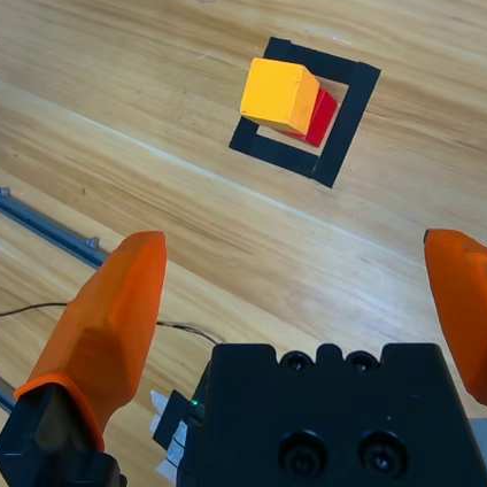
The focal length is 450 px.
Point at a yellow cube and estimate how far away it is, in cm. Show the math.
Location: (281, 90)
Endpoints: (246, 86), (313, 103)
Span in the image = √((313 - 246)² + (103 - 86)²) = 69 px
Physical span ≈ 4.9 cm
Depth = focal length × physical span / span in the image = 450 × 4.9 / 69 = 32.0 cm
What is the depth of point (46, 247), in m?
0.474
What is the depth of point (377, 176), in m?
0.359
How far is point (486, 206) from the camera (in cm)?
33.2
